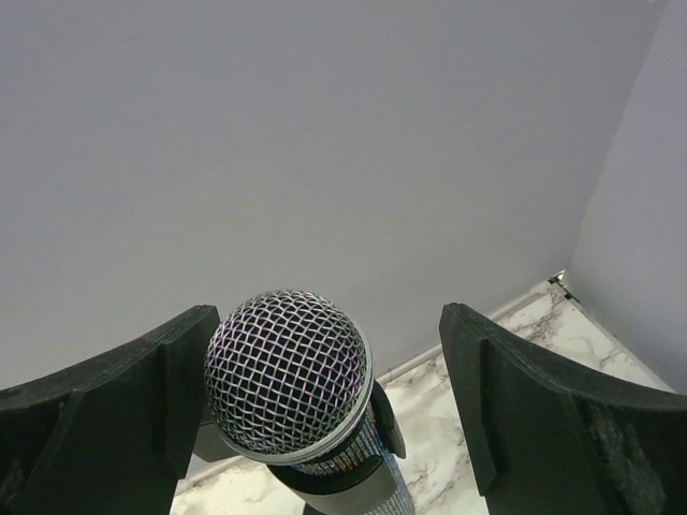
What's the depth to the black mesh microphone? About 10.8 centimeters.
